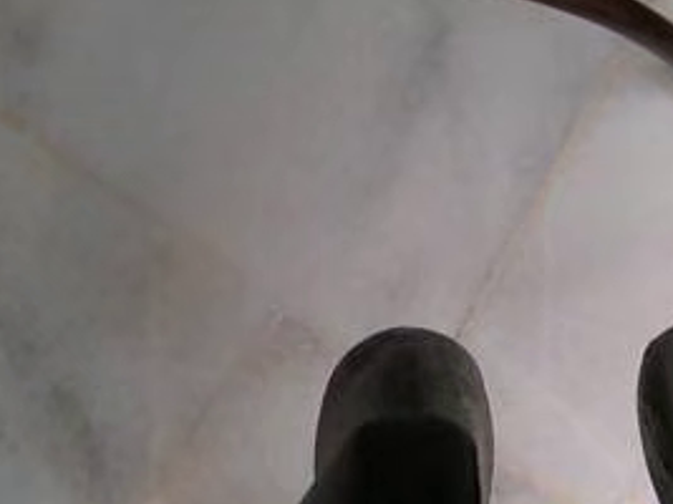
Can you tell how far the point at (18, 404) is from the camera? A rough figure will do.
676 millimetres from the camera.
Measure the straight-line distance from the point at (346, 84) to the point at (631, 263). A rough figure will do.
I get 220 millimetres.
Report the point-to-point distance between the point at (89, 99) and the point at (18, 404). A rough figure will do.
Estimated: 205 millimetres.
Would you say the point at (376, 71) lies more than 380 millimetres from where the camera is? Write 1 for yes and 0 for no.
1
